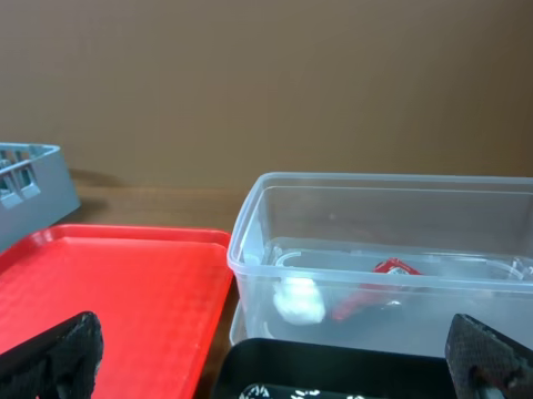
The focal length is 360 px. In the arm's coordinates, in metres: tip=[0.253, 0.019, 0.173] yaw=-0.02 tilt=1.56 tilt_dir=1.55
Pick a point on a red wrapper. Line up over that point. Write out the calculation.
Red wrapper: pixel (364, 298)
Where the gripper would land: below the picture
Gap right in the picture ≈ 0.062 m
Gap up in the picture ≈ 0.134 m
Picture right, in the arm's axes = (cos(yaw), sin(yaw)) = (cos(-0.02), sin(-0.02)) = (1.000, -0.020)
Picture up, in the arm's axes = (-sin(yaw), cos(yaw)) = (0.020, 1.000)
Move = gap right * picture right + gap up * picture up = 0.062 * (1.000, -0.020) + 0.134 * (0.020, 1.000) = (0.065, 0.133) m
Goal = tip + move = (0.253, 0.019) + (0.065, 0.133) = (0.318, 0.152) m
Distance to move = sqrt(0.065^2 + 0.133^2) = 0.148 m
Lined up to begin with (within 0.02 m)? 0.148 >= 0.02, so no
